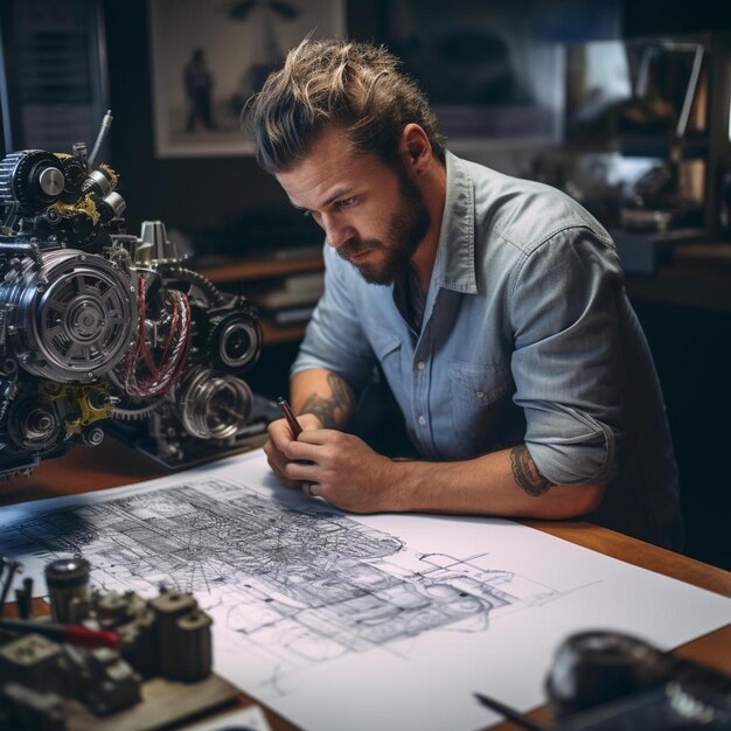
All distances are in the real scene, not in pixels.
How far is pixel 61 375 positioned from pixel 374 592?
54 centimetres

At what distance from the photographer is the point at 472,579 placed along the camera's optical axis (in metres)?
1.33

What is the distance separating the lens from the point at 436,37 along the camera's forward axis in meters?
3.85

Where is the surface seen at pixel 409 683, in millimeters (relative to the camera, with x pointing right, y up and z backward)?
(46, -332, -1085)

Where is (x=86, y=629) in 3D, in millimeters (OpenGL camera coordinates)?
(-274, -260, -1021)

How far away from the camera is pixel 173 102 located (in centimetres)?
337

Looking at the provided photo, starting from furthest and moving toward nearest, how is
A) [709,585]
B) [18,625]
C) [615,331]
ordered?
[615,331] > [709,585] > [18,625]

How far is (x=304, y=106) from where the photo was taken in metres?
1.62

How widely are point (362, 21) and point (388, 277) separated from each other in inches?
89.5

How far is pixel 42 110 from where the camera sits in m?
3.03

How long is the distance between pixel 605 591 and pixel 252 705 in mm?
485

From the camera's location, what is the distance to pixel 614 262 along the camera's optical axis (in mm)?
1699

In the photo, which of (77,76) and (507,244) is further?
(77,76)

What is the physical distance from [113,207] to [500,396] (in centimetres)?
70

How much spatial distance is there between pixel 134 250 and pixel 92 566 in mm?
547

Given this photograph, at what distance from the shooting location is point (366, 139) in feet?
5.42

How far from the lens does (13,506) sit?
167cm

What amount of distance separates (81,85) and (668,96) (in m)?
1.90

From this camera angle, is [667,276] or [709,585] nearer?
[709,585]

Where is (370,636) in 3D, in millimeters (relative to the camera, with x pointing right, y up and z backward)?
(6, -309, -1184)

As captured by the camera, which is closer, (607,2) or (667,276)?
(667,276)

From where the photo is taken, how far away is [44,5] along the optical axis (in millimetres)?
2994

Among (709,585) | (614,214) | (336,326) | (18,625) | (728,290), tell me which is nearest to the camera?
(18,625)
